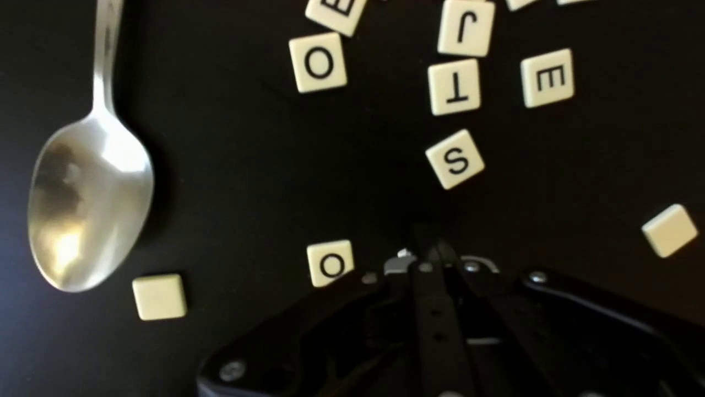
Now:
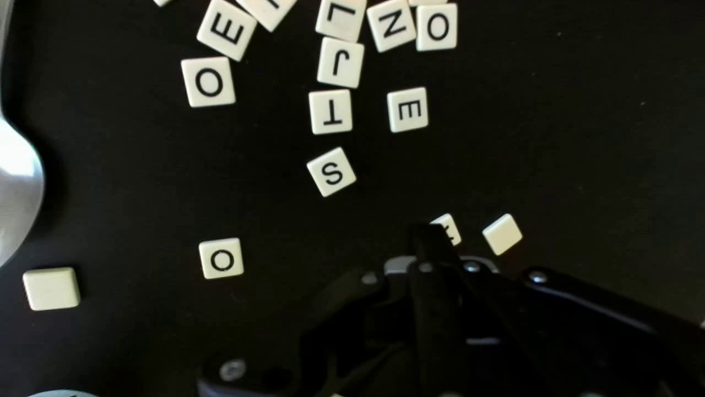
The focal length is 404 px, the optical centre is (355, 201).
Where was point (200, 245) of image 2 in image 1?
[308, 248]
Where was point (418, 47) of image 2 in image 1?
[559, 0]
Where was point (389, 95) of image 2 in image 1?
[524, 61]
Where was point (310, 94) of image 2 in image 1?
[430, 68]
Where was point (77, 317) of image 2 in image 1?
[185, 329]
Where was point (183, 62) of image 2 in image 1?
[291, 41]
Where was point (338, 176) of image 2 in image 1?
[463, 164]
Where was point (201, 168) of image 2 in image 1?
[310, 161]
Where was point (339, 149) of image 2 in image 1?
[464, 131]
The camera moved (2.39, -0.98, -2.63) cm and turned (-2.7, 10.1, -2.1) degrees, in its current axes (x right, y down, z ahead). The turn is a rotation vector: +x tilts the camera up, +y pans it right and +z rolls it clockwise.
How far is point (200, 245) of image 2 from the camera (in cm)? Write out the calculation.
Same point in image 1: (308, 248)
Lens distortion: small
Without the rotation = (308, 248) rotated by (2.7, -10.1, 2.1) degrees = (232, 227)
Disparity in x = 232 - 200 = 32 px
Pixels from centre = 232 - 355 = -123 px
Depth = (focal length * move right - pixels from centre * move ahead) / disparity = (404 * 2.39 - (-123) * (-2.63)) / 32 = (965.56 - 323.49) / 32 = 642.07 / 32 = 20.1 cm
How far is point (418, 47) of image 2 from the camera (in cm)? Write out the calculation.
Same point in image 1: (559, 0)
Lens distortion: small
Without the rotation = (559, 0) rotated by (2.7, -10.1, 2.1) degrees = (487, -3)
Disparity in x = 487 - 418 = 69 px
Pixels from centre = 487 - 355 = 132 px
Depth = (focal length * move right - pixels from centre * move ahead) / disparity = (404 * 2.39 - 132 * (-2.63)) / 69 = (965.56 - (-347.16)) / 69 = 1312.72 / 69 = 19.0 cm
